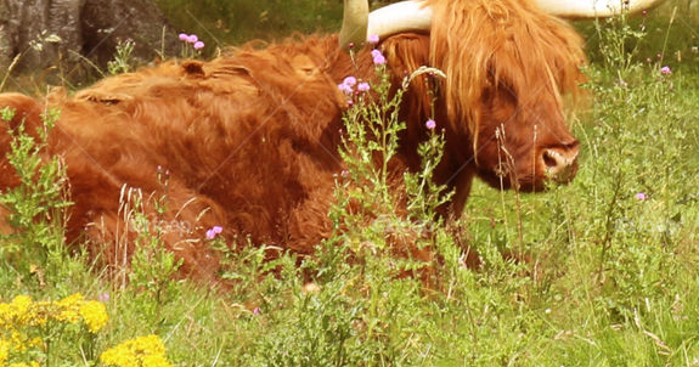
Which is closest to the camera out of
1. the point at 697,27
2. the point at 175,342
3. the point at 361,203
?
the point at 175,342

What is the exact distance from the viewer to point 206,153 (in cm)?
1012

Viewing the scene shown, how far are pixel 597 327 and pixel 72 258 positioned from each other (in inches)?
77.5

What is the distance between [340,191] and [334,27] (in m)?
11.9

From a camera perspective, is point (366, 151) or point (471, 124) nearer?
point (366, 151)

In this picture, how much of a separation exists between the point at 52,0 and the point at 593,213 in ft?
21.2

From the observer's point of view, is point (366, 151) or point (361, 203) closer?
point (366, 151)

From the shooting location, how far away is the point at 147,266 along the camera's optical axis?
763 centimetres

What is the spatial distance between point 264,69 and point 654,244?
2.59 meters

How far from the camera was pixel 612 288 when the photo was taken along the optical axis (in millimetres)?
8775

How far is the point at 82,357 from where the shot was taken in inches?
253

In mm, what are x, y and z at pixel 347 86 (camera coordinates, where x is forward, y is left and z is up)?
(8976, 8, 313)

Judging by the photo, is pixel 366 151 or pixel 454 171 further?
pixel 454 171

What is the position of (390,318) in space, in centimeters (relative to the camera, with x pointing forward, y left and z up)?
(725, -11, -35)

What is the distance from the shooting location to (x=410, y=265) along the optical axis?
25.9ft

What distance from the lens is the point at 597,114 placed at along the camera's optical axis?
33.3ft

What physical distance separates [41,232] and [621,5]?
6.56 ft

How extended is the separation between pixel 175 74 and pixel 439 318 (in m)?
2.36

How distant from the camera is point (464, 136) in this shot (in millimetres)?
10191

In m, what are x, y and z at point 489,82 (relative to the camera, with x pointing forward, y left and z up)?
(9.94, -0.50, 0.36)

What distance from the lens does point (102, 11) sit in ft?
49.7

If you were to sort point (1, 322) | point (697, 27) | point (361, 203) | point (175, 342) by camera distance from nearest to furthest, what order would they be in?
1. point (1, 322)
2. point (175, 342)
3. point (361, 203)
4. point (697, 27)

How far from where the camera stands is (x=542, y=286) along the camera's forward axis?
350 inches
